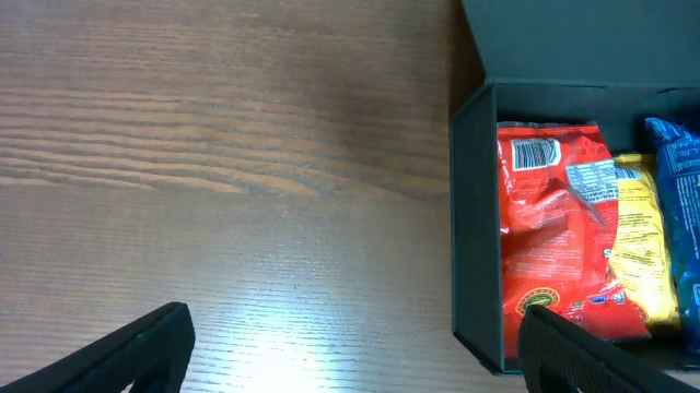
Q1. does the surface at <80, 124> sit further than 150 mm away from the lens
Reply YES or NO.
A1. YES

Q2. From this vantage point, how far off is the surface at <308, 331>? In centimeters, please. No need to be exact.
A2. 28 cm

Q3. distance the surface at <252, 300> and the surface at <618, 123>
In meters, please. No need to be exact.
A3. 0.34 m

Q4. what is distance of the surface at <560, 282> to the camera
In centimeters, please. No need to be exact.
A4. 23 cm

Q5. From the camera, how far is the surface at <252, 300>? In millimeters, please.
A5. 285 mm

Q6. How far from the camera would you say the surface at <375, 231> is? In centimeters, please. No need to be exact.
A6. 29 cm

